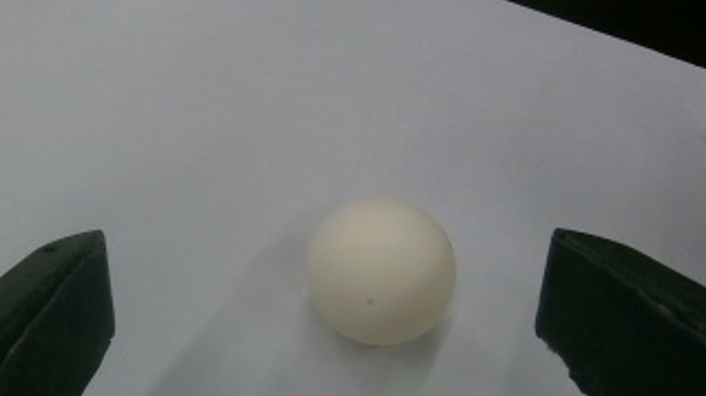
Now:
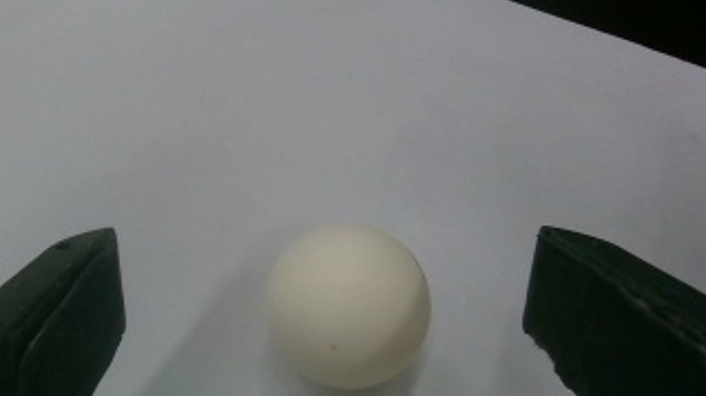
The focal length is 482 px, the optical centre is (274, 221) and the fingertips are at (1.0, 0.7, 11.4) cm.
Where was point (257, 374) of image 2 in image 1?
[294, 334]
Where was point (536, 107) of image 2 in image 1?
[549, 106]
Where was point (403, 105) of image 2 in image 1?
[421, 103]
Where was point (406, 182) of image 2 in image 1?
[428, 172]
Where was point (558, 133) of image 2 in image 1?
[571, 131]
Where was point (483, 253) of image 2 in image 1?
[502, 237]
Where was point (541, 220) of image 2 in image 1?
[556, 213]
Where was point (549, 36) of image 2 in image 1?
[558, 40]
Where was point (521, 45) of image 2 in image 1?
[531, 48]
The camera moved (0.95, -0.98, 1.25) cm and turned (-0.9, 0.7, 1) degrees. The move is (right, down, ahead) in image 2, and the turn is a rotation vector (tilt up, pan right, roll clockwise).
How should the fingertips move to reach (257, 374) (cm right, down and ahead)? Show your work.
Same point in image 1: (294, 334)
Lens distortion: small
Corrected for the turn = (294, 334) rotated by (0.9, -0.7, -1) degrees = (290, 326)
Disparity in y = 326 - 374 = -48 px
Pixels from centre = 326 - 221 = 105 px
Depth = (focal length · move down - pixels from centre · move ahead) / disparity = (482 · (-0.98) - 105 · 1.25) / (-48) = (-472.36 - 131.25) / (-48) = -603.61 / (-48) = 12.6 cm
Right of the camera = (x - centre x) · depth / focal length = (257 - 274) · 12.6 / 482 = -0.4 cm
Down from the camera = (y - centre y) · depth / focal length = (374 - 221) · 12.6 / 482 = 4.0 cm
From the fingertips = (right, down, depth) - fingertips = (-0.4, 4.0, 12.6) - (1.0, 0.7, 11.4) = (-1.4, 3.3, 1.2) cm
Between the fingers? no
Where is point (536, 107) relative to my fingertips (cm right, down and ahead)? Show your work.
Same point in image 1: (549, 106)
Lens distortion: small
Corrected for the turn = (549, 106) rotated by (0.9, -0.7, -1) degrees = (540, 94)
Disparity in y = 94 - 107 = -13 px
Pixels from centre = 94 - 221 = -127 px
Depth = (focal length · move down - pixels from centre · move ahead) / disparity = (482 · (-0.98) - (-127) · 1.25) / (-13) = (-472.36 - (-158.75)) / (-13) = -313.61 / (-13) = 24.1 cm
Right of the camera = (x - centre x) · depth / focal length = (536 - 274) · 24.1 / 482 = 13.1 cm
Down from the camera = (y - centre y) · depth / focal length = (107 - 221) · 24.1 / 482 = -5.7 cm
From the fingertips = (right, down, depth) - fingertips = (13.1, -5.7, 24.1) - (1.0, 0.7, 11.4) = (12.1, -6.4, 12.7) cm
Between the fingers? no
